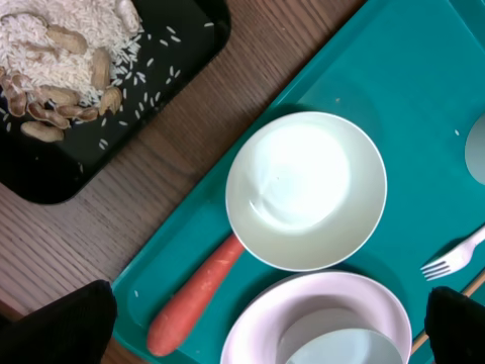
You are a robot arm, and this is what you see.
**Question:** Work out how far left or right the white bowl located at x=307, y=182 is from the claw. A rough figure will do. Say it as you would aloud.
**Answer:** three centimetres to the right

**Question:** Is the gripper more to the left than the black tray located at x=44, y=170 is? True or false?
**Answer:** false

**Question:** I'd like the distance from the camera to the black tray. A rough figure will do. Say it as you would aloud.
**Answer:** twenty-five centimetres

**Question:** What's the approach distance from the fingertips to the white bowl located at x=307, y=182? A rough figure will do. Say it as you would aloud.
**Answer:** eighteen centimetres

